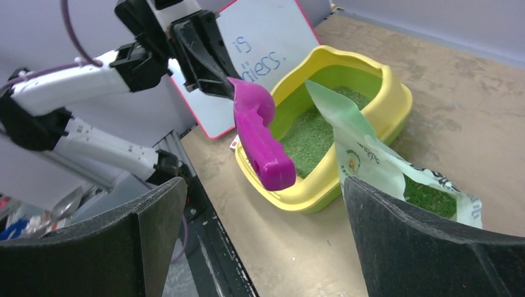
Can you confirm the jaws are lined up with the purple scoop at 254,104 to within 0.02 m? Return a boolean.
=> False
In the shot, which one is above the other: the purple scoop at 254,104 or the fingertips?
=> The purple scoop at 254,104
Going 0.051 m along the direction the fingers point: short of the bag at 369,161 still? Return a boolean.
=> True
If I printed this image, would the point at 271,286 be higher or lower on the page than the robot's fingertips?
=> Lower
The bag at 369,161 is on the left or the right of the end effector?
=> right
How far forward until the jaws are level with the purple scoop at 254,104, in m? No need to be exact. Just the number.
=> 0.12
